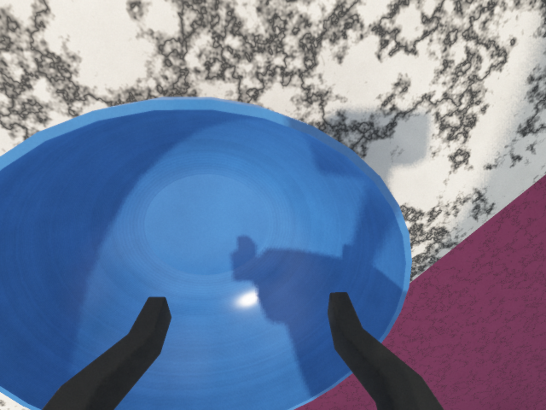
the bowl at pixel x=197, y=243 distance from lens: 8 inches
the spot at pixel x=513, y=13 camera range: 7 inches
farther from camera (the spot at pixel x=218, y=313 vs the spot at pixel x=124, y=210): the spot at pixel x=218, y=313
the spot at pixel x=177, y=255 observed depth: 8 inches
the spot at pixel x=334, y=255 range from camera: 8 inches
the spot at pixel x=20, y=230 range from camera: 5 inches
